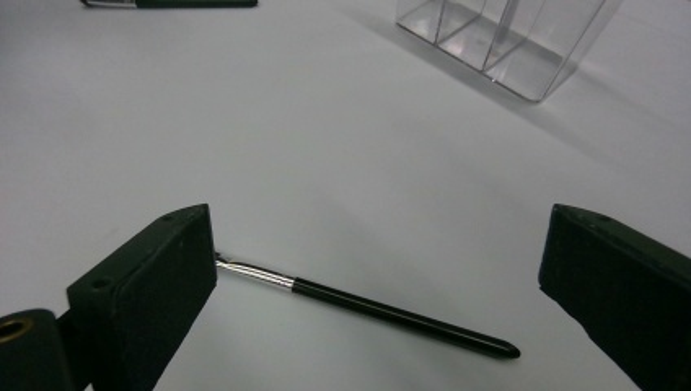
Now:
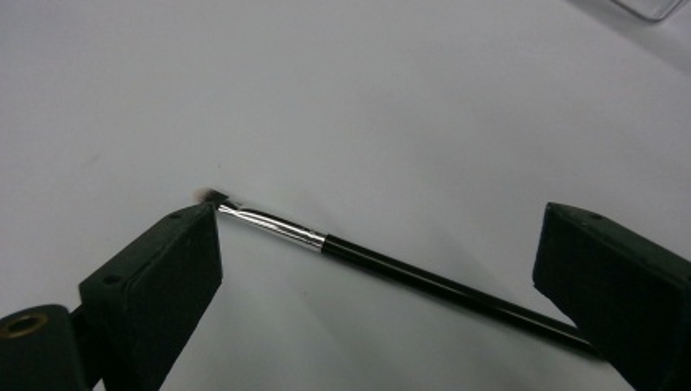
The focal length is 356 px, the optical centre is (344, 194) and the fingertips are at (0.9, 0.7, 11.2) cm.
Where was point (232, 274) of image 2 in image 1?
[218, 312]
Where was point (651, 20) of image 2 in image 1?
[533, 101]
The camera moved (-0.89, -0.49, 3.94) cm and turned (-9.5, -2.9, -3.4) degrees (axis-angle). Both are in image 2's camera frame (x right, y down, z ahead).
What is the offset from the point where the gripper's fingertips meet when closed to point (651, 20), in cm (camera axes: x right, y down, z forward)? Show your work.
In image 1: (533, 101)
Lens distortion: small
With the camera's turn undone = (533, 101) rotated by (9.5, 2.9, 3.4) degrees = (576, 44)
Disparity in x = 576 - 651 = -75 px
Pixels from centre = 576 - 344 = 232 px
Depth = (focal length * move right - pixels from centre * move ahead) / disparity = (356 * (-0.89) - 232 * 3.94) / (-75) = (-316.84 - 914.08) / (-75) = -1230.92 / (-75) = 16.4 cm
Right of the camera = (x - centre x) * depth / focal length = (651 - 344) * 16.4 / 356 = 14.1 cm
Down from the camera = (y - centre y) * depth / focal length = (20 - 194) * 16.4 / 356 = -8.0 cm
Offset = (right, down, depth) - fingertips = (14.1, -8.0, 16.4) - (0.9, 0.7, 11.2) = (13.2, -8.7, 5.2) cm
Between the fingers? no
